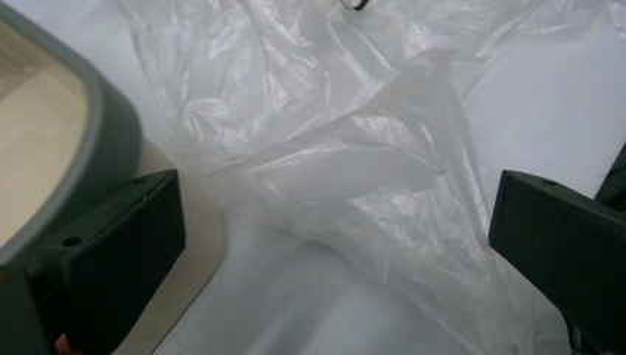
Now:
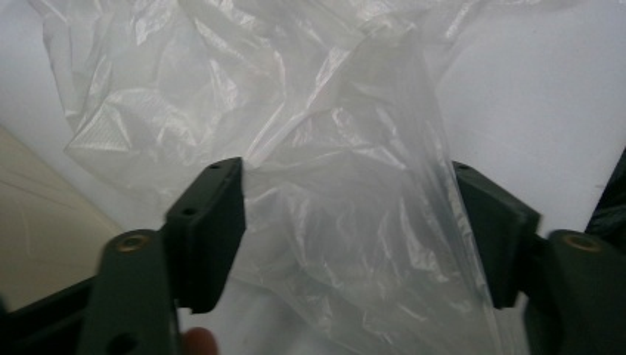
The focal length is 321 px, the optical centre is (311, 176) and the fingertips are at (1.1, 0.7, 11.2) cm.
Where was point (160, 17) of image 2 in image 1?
[228, 38]
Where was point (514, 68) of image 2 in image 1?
[534, 82]
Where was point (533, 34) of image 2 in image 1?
[550, 56]
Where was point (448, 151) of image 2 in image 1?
[473, 156]
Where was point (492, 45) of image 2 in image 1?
[516, 63]
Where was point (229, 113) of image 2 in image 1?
[277, 114]
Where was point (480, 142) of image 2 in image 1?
[504, 137]
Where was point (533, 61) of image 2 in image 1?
[550, 77]
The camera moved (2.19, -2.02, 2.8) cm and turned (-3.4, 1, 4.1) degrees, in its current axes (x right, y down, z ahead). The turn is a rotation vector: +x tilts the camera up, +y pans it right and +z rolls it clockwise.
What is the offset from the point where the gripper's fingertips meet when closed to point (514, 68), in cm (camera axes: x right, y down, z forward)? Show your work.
Same point in image 1: (534, 82)
Lens distortion: small
With the camera's turn undone = (534, 82) rotated by (3.4, -1, -4.1) degrees = (522, 46)
Parallax in y = 46 - 68 = -22 px
Pixels from centre = 46 - 176 = -130 px
Depth = (focal length * move down - pixels from centre * move ahead) / parallax = (321 * (-2.02) - (-130) * 2.8) / (-22) = (-648.42 - (-364)) / (-22) = -284.42 / (-22) = 12.9 cm
Right of the camera = (x - centre x) * depth / focal length = (514 - 311) * 12.9 / 321 = 8.2 cm
Down from the camera = (y - centre y) * depth / focal length = (68 - 176) * 12.9 / 321 = -4.3 cm
From the fingertips = (right, down, depth) - fingertips = (8.2, -4.3, 12.9) - (1.1, 0.7, 11.2) = (7.1, -5.0, 1.7) cm
Between the fingers? no
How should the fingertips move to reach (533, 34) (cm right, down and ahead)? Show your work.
Same point in image 1: (550, 56)
Lens distortion: small
With the camera's turn undone = (550, 56) rotated by (3.4, -1, -4.1) degrees = (537, 18)
Parallax in y = 18 - 34 = -16 px
Pixels from centre = 18 - 176 = -158 px
Depth = (focal length * move down - pixels from centre * move ahead) / parallax = (321 * (-2.02) - (-158) * 2.8) / (-16) = (-648.42 - (-442.4)) / (-16) = -206.02 / (-16) = 12.9 cm
Right of the camera = (x - centre x) * depth / focal length = (533 - 311) * 12.9 / 321 = 8.9 cm
Down from the camera = (y - centre y) * depth / focal length = (34 - 176) * 12.9 / 321 = -5.7 cm
From the fingertips = (right, down, depth) - fingertips = (8.9, -5.7, 12.9) - (1.1, 0.7, 11.2) = (7.8, -6.4, 1.7) cm
Between the fingers? no
